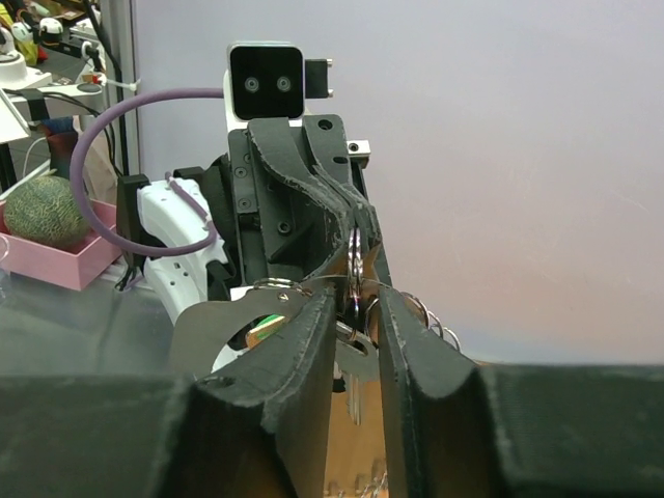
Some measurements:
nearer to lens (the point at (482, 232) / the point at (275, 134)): The point at (275, 134)
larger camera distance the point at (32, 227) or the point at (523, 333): The point at (523, 333)
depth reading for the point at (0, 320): 663 millimetres
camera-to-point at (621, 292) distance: 720 millimetres
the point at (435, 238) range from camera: 699 millimetres
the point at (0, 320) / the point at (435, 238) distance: 651 millimetres
